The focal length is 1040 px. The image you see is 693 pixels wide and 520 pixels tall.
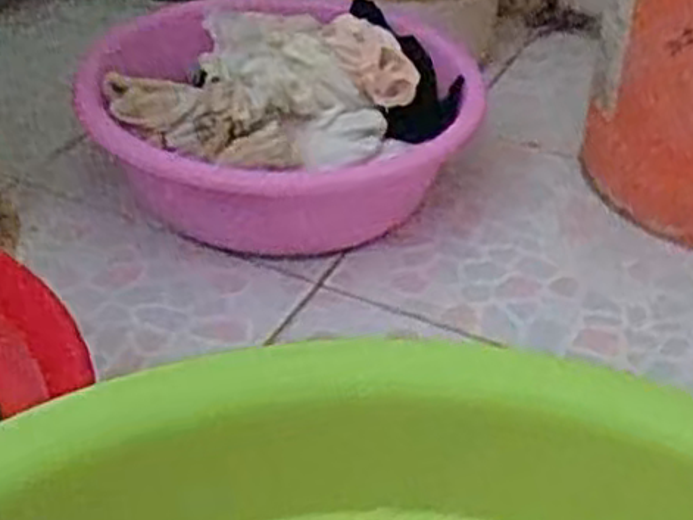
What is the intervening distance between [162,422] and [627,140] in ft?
1.882

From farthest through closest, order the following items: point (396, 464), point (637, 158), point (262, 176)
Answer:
point (637, 158)
point (262, 176)
point (396, 464)

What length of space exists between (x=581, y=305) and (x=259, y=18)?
0.379 metres

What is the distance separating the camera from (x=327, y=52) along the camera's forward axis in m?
0.854

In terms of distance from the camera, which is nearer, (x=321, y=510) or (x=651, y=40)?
(x=321, y=510)

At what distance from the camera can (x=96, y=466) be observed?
1.305ft

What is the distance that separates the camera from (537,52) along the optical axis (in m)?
1.165

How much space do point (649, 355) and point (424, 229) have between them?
205mm

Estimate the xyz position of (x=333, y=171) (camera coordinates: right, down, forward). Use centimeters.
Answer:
(-1.0, -6.6, 76.8)

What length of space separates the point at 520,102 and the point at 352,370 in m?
0.753

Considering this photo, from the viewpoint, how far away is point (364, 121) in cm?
84.0

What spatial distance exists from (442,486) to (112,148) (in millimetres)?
401

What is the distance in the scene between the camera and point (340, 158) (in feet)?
2.674

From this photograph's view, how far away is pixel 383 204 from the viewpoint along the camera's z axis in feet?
2.646

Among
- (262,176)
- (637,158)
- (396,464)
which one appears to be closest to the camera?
(396,464)

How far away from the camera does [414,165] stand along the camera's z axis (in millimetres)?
794

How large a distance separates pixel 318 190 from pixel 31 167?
0.951 feet

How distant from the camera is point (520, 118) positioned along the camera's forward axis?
1.093 metres

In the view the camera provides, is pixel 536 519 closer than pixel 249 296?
Yes

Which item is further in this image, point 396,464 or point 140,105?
point 140,105

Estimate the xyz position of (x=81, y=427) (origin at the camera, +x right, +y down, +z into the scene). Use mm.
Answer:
(-102, 65, 399)

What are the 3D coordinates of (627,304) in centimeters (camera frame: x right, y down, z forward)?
(22.3, 3.5, 82.2)

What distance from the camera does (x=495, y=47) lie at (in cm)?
113.2
